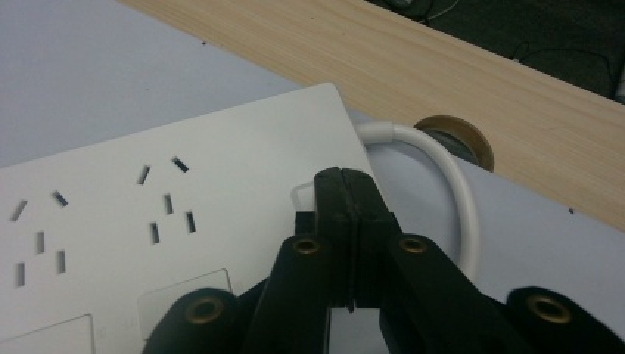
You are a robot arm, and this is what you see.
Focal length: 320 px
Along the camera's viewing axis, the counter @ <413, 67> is 20.4 cm out.
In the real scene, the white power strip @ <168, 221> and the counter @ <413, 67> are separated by 17.0 cm, point to point.
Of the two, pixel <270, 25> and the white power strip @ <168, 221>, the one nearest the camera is the white power strip @ <168, 221>.
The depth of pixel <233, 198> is 11.8 cm.
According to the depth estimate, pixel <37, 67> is 17.1 cm from the camera.
